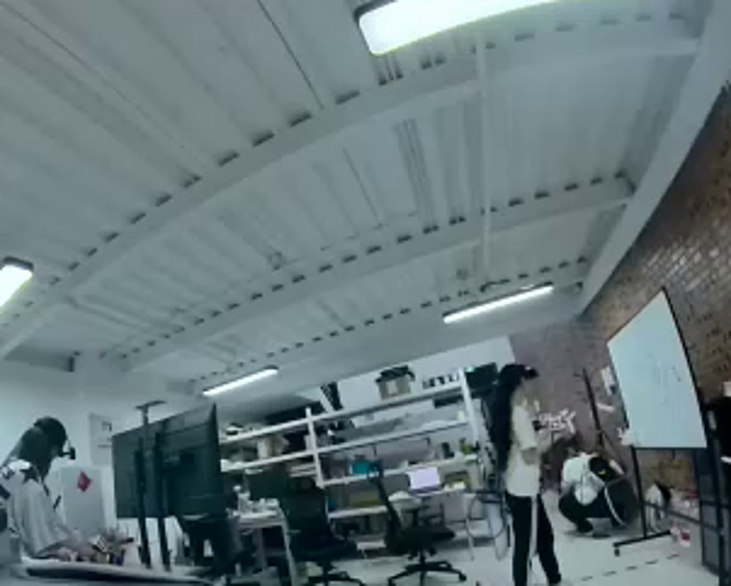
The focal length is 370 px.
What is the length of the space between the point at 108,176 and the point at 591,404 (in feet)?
16.16

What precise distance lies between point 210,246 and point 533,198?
8.441 feet

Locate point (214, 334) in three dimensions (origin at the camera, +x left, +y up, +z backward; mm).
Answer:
(1502, -365, -3505)

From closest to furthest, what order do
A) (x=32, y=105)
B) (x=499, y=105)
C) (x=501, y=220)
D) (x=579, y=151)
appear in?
1. (x=32, y=105)
2. (x=499, y=105)
3. (x=579, y=151)
4. (x=501, y=220)

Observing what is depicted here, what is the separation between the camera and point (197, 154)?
6.463ft

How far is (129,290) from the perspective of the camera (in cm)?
273.8

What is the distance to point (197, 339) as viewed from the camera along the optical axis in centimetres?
352.6

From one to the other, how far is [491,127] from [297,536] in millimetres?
3465

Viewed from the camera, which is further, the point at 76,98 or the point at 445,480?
the point at 445,480

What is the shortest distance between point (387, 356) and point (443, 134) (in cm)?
285.1

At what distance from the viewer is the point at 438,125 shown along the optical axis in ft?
7.39

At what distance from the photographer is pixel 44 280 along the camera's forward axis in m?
2.26

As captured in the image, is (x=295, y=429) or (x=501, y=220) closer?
(x=501, y=220)

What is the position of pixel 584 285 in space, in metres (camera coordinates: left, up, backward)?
(-2.598, 0.197, -4.345)

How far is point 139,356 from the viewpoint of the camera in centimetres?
362.5

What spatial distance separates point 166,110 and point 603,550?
4.20 meters

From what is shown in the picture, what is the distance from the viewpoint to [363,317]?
4.53 meters

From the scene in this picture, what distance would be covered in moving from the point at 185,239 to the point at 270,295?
3.659 ft

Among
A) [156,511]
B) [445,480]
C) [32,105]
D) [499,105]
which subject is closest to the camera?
[32,105]

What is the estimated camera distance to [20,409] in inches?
97.27

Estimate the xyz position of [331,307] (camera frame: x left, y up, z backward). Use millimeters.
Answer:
(368, -152, -4104)

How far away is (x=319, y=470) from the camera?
396.9cm

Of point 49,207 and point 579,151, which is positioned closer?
point 49,207
